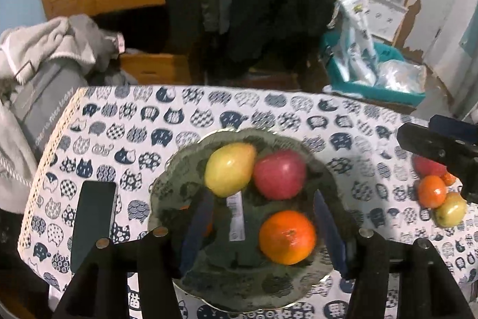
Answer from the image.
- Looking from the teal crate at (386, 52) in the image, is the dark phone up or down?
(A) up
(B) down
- (B) down
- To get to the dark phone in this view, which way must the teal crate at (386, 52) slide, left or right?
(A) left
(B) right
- (A) left
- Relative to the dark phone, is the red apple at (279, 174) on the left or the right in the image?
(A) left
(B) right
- (B) right
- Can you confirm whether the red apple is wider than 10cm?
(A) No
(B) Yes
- (A) No
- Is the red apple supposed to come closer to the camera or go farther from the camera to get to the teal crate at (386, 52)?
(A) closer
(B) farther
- (B) farther
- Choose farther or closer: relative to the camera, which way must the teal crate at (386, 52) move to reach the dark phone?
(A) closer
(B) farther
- (A) closer
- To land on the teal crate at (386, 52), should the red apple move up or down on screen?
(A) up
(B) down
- (A) up
